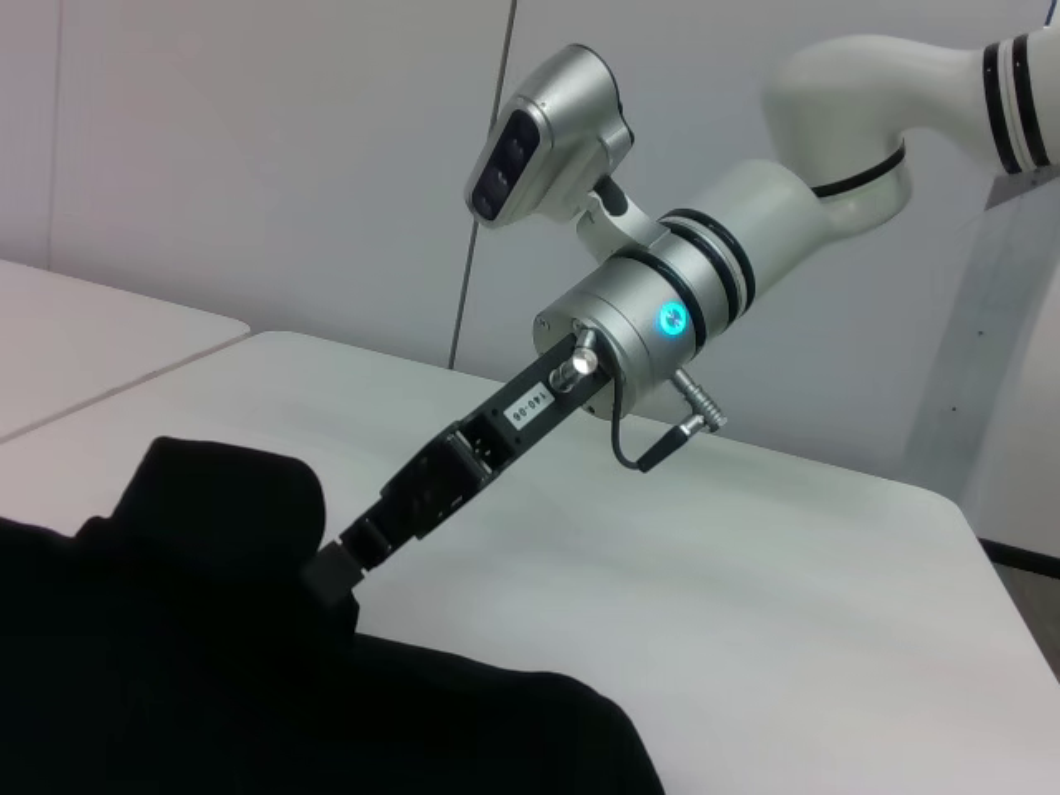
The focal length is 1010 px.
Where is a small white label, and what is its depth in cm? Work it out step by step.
Pixel: (539, 398)
Opposite edges: (510, 422), (548, 390)
Size in the image = √((548 − 510)² + (422 − 390)²) = 50 px
Actual size ≈ 2.1 cm
Distance = focal length × actual size / size in the image = 1010 × 2.1 / 50 = 42.4 cm
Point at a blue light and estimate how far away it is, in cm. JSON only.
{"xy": [671, 315], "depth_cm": 44.2}
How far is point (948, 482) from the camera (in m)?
2.13
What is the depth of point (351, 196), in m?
0.88
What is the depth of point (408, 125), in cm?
85.0
